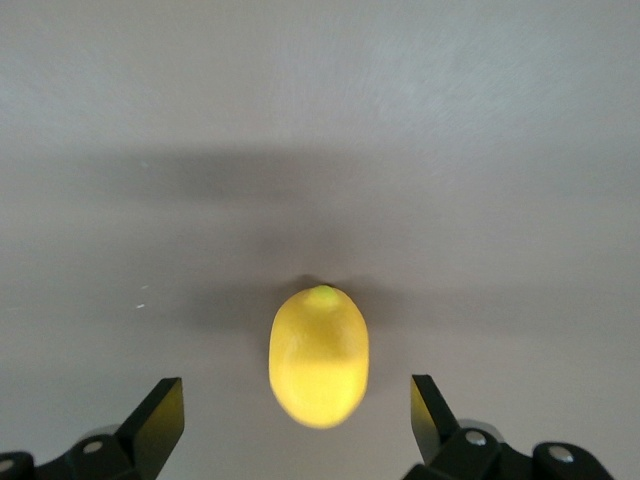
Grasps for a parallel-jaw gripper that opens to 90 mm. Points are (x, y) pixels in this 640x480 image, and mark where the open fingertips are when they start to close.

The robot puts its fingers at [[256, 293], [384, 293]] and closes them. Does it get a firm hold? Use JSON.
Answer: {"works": false, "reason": "slips"}

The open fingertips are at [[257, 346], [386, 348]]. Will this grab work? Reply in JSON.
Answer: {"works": true}

